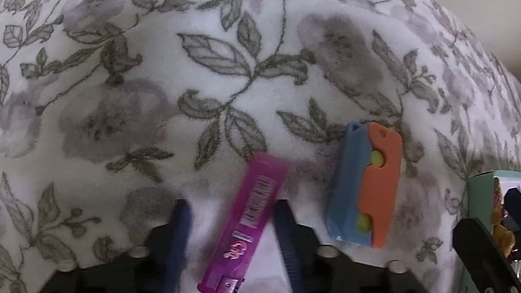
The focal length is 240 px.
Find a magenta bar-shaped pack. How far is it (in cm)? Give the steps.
Position in the image: (251, 208)
Edge pixels: (227, 220), (261, 234)
Span in pixels = sqrt((261 - 227)^2 + (234 - 220)^2) = 37 px
Physical span: about 1.8 cm
Depth = focal length * physical span / span in pixels = 240 * 1.8 / 37 = 11.7 cm
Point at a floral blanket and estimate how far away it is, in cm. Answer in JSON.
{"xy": [110, 72], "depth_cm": 14.4}
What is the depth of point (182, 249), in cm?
9.4
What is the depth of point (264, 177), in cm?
12.4
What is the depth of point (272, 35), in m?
0.16
